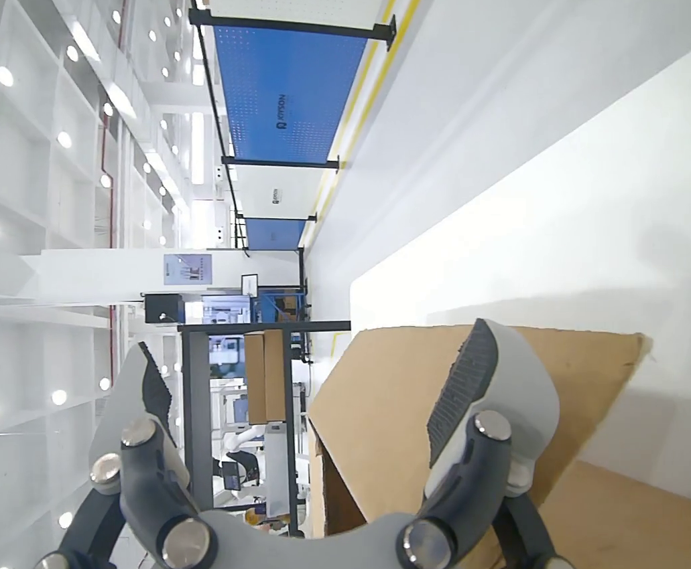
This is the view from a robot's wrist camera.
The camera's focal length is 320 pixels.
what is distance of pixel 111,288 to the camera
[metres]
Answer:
Roughly 3.800 m from the viewpoint.
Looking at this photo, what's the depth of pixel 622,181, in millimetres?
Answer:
Estimated at 199 mm.
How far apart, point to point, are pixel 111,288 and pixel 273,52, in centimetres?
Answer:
Somewhere around 336.5 cm.
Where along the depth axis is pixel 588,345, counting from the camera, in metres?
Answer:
I'd say 0.125 m.
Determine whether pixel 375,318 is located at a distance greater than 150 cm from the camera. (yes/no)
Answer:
no
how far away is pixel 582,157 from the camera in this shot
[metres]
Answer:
It's 0.226 m away.
